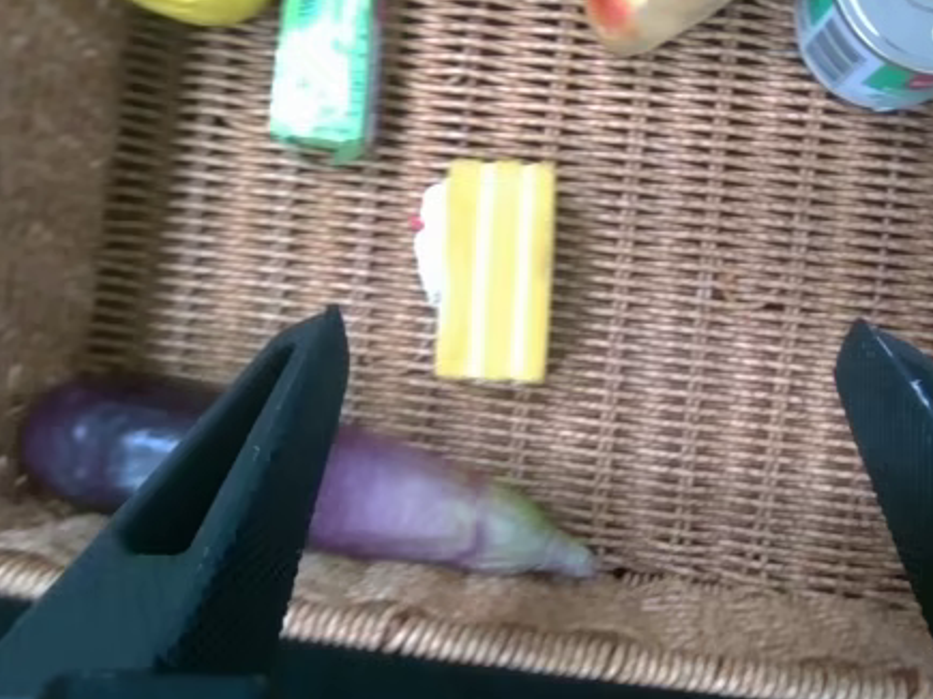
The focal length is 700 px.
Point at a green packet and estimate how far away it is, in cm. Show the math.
Position in the image: (322, 110)
Opposite edges: (275, 66), (376, 73)
Span in pixels = √((376 − 275)² + (73 − 66)²) = 101 px
Physical span ≈ 3.1 cm
Distance = focal length × physical span ÷ span in pixels = 700 × 3.1 ÷ 101 = 21.5 cm
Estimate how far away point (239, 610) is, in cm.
8.3
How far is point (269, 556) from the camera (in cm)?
9.2
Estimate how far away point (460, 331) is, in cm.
20.2
